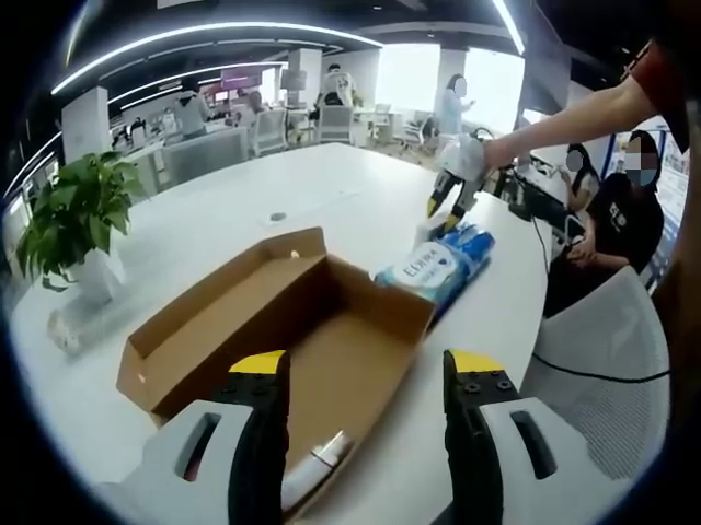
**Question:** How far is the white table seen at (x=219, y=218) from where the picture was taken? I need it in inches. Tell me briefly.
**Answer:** Close to 20.6 inches.

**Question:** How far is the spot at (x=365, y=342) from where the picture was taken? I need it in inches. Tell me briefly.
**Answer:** Close to 11.6 inches.

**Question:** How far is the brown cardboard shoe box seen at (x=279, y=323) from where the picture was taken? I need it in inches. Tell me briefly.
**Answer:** Close to 10.0 inches.

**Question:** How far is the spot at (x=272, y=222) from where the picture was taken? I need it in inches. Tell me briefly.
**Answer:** Close to 20.4 inches.

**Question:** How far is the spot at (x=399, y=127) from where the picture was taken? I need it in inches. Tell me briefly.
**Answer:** Close to 151.6 inches.

